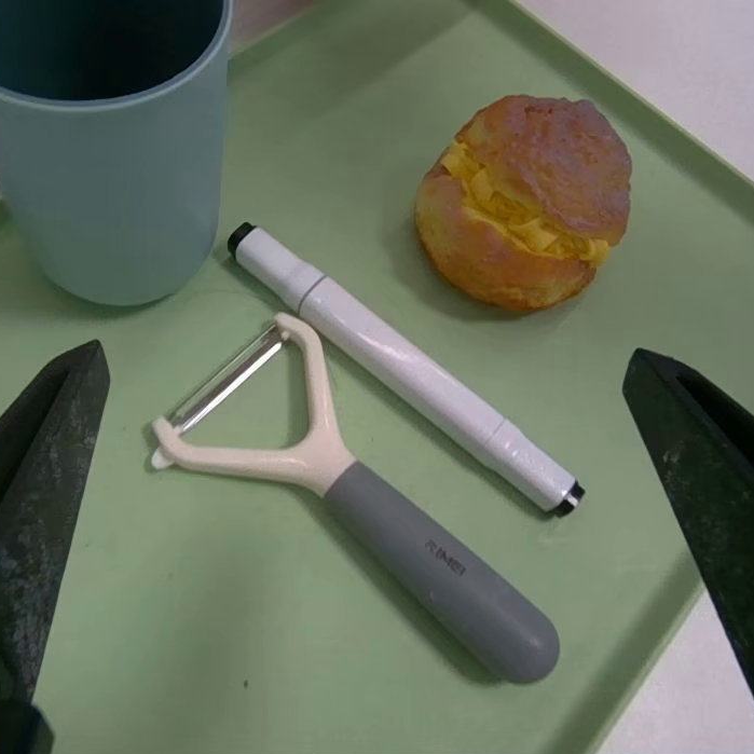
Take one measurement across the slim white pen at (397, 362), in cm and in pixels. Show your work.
True size ≈ 15.2 cm
Edges: (234, 232), (575, 505)
Size in pixels = √((575 - 234)² + (505 - 232)²) = 437 px
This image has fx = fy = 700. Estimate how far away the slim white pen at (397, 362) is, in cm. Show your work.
Depth = focal length × true size / size in pixels = 700 × 15.2 / 437 = 24.3 cm
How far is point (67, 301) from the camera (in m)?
0.252
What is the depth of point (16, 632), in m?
0.082
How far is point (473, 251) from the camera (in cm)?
24.5
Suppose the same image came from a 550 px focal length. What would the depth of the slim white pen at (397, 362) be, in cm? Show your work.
Depth = focal length × true size / size in pixels = 550 × 15.2 / 437 = 19.1 cm
